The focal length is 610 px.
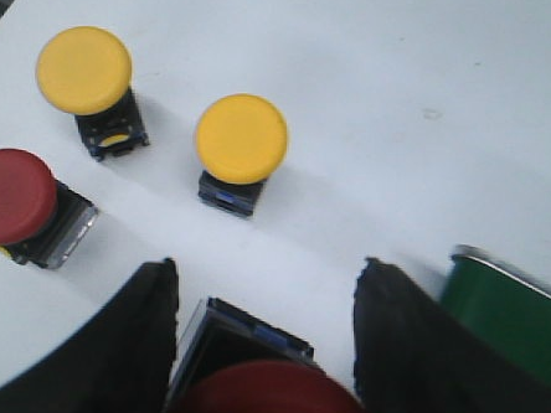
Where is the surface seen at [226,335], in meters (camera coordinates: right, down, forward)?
(-0.012, 0.033, 0.158)

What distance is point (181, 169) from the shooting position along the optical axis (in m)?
0.315

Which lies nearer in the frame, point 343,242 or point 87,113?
point 87,113

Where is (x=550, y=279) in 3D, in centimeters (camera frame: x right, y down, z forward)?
(14.0, 3.7, 31.8)

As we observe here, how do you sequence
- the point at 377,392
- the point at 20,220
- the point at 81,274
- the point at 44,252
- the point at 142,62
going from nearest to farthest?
1. the point at 377,392
2. the point at 20,220
3. the point at 44,252
4. the point at 81,274
5. the point at 142,62

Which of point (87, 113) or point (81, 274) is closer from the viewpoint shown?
point (87, 113)

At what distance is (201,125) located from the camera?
9.59 inches

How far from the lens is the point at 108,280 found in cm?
30.2

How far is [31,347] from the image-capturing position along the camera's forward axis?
0.293m

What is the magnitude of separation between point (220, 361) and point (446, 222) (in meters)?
0.196

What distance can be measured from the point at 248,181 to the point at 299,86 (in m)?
0.107

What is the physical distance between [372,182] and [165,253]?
4.45 inches

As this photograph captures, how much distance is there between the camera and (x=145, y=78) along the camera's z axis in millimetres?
323

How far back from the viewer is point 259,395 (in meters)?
0.098

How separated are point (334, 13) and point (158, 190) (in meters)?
0.141

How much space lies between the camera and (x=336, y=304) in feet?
1.009

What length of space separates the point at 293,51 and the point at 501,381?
0.923 feet

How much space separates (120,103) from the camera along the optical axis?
0.872ft

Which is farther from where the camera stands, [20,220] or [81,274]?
[81,274]

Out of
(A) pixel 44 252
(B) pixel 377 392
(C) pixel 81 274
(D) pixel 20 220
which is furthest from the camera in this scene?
(C) pixel 81 274

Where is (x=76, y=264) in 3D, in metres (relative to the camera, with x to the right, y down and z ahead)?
(-0.098, 0.028, 0.302)

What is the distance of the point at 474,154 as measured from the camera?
0.329 m

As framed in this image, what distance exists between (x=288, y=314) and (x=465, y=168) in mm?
122
